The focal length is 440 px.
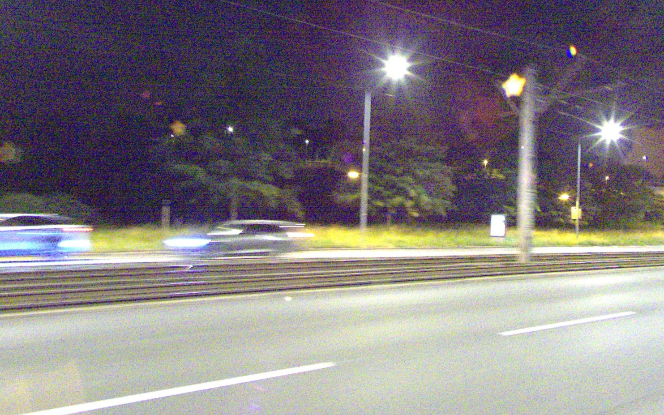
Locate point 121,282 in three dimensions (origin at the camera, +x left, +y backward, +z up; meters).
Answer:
(4.16, -8.64, -1.42)

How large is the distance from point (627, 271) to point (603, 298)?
5.53 metres

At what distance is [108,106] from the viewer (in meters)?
40.8

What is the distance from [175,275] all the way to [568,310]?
7.85 metres

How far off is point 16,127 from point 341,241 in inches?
1980

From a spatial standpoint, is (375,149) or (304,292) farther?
(375,149)

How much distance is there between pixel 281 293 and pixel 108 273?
16.7 feet

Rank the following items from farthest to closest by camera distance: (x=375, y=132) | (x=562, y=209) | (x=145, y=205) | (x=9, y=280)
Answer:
(x=562, y=209) → (x=145, y=205) → (x=375, y=132) → (x=9, y=280)

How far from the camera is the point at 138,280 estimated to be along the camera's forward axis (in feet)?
28.9

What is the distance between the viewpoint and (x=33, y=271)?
9493 millimetres

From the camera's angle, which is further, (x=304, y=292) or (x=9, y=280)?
(x=9, y=280)

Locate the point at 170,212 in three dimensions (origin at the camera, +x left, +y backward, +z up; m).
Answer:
(16.05, -43.69, -0.52)

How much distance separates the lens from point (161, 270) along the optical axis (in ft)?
35.8

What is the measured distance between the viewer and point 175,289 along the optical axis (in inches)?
343

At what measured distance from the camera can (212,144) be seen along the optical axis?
3099 centimetres

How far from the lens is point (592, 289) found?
9.08 metres

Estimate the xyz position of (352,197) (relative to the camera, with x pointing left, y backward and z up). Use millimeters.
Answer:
(-2118, -45990, 959)

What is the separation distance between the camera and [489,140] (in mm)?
48787

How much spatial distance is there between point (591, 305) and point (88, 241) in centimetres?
1576

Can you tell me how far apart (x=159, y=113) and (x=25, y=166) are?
37409 mm

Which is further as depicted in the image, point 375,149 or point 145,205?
point 145,205

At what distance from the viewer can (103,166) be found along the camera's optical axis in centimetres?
4000

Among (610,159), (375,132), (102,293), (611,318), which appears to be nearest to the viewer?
(611,318)
